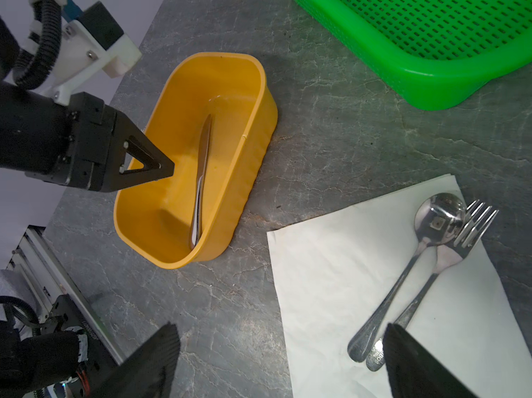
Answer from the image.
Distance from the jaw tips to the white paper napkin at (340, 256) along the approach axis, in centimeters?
13.2cm

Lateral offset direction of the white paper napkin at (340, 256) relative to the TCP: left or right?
right

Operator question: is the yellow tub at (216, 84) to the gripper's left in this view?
yes

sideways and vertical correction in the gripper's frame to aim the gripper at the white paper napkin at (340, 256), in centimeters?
right: 6.5cm, down: 6.8cm

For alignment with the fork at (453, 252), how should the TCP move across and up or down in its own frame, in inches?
right: 6.0in, down: 1.6in

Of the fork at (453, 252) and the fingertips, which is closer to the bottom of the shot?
the fingertips

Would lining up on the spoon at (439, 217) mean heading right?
yes

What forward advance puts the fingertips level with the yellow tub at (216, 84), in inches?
12.6in

